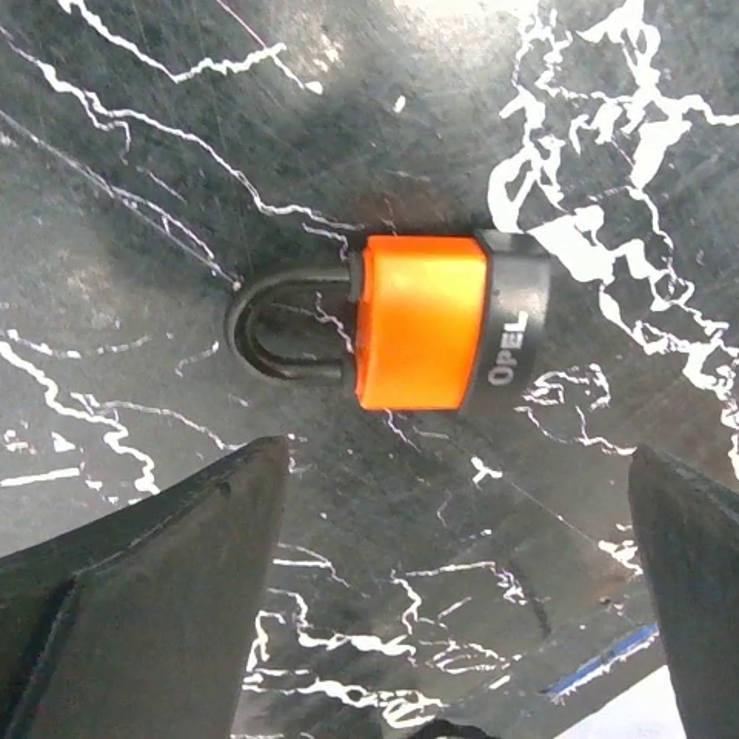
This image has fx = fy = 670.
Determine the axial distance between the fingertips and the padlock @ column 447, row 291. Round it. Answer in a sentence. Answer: The remaining forward travel before the fingers are even with the padlock @ column 447, row 291 is 3 centimeters.
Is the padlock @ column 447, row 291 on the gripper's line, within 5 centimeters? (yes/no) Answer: Yes.
